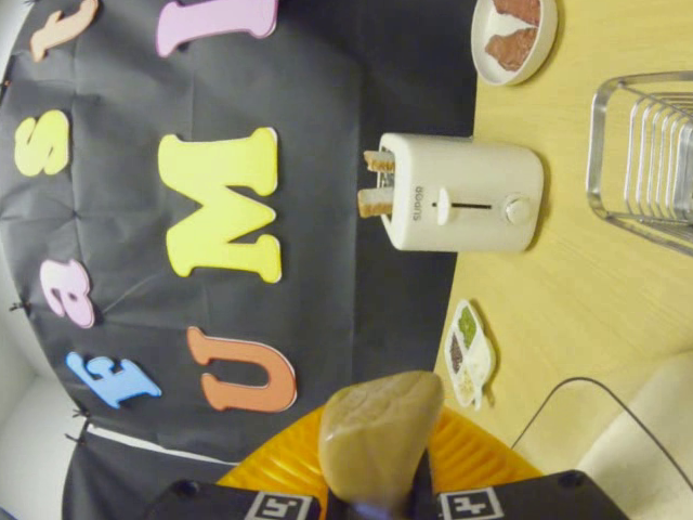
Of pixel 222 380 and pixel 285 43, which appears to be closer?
pixel 285 43

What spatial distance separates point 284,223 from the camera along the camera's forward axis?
747 millimetres

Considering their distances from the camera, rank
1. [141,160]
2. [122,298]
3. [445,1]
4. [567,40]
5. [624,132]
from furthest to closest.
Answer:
[122,298] → [141,160] → [445,1] → [567,40] → [624,132]

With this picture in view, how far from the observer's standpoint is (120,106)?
2.121 feet

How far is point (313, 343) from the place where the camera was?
33.70 inches

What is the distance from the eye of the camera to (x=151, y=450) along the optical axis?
884mm

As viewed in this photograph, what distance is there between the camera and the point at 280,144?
2.205 feet

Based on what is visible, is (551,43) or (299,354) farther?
(299,354)

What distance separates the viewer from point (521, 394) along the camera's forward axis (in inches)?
14.85

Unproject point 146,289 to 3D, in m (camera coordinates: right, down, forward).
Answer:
(-0.550, 0.092, 0.845)

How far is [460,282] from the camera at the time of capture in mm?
630

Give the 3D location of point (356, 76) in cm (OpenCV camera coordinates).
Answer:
(1.3, -40.3, 59.3)

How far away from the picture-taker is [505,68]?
370mm

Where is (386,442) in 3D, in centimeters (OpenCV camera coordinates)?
(0.9, 5.4, 7.9)

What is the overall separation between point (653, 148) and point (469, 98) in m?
0.499

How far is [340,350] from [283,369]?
172mm

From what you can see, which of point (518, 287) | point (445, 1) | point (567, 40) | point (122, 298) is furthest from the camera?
point (122, 298)

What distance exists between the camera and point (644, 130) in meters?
0.173

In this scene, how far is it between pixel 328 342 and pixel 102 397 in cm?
97.0

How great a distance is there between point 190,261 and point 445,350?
2.101 ft

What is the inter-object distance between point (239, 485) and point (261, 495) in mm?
15

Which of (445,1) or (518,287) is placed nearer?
(518,287)

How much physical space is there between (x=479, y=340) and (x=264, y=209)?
0.523 metres
